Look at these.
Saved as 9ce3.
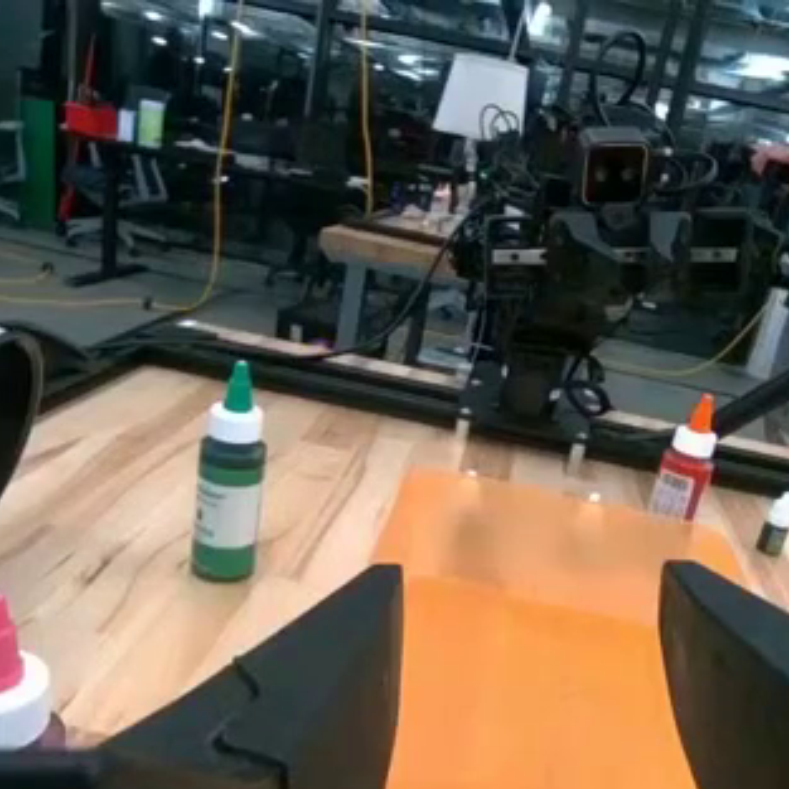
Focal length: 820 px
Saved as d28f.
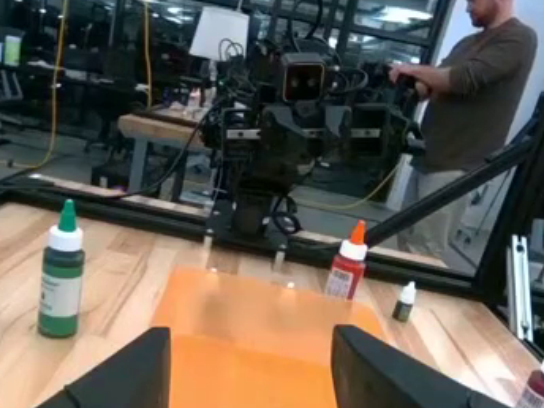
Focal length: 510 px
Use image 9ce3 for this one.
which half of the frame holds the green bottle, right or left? left
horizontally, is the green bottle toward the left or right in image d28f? left
